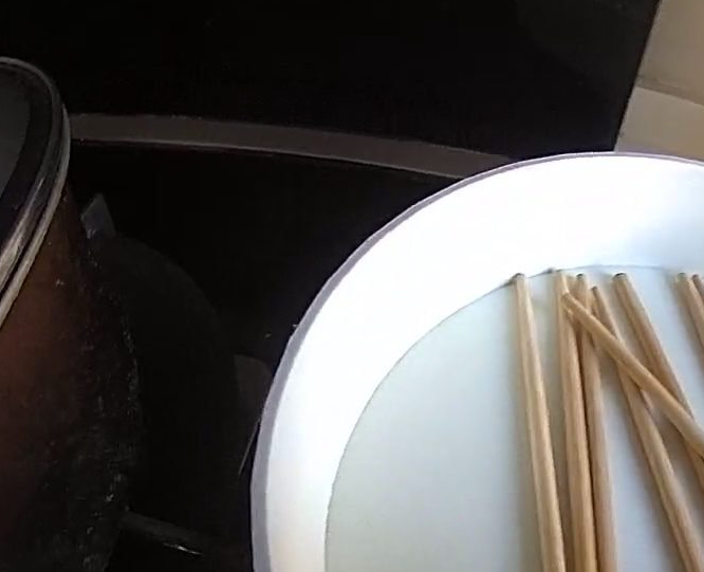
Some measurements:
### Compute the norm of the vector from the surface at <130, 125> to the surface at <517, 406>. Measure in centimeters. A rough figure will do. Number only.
32

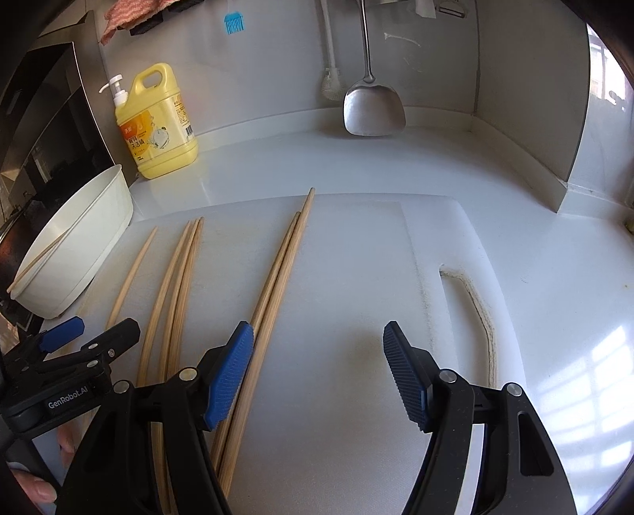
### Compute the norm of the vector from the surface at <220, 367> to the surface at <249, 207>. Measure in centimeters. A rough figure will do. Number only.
17

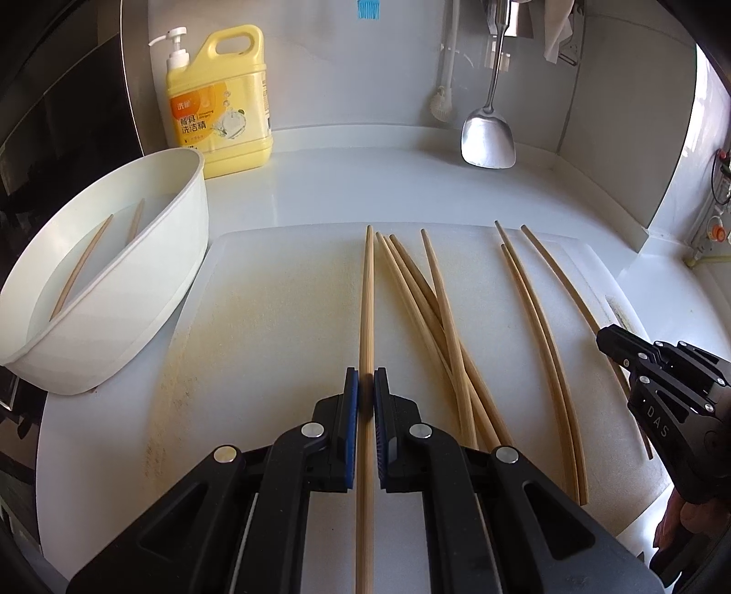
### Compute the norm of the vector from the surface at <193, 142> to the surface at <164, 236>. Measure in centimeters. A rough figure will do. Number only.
25

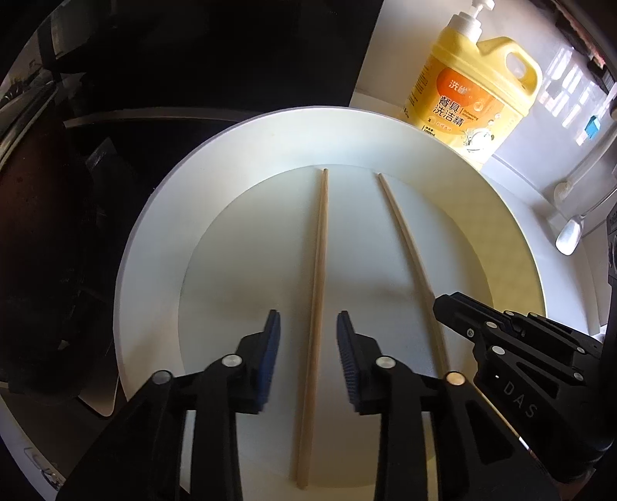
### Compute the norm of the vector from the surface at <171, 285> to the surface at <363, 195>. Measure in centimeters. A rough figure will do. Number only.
16

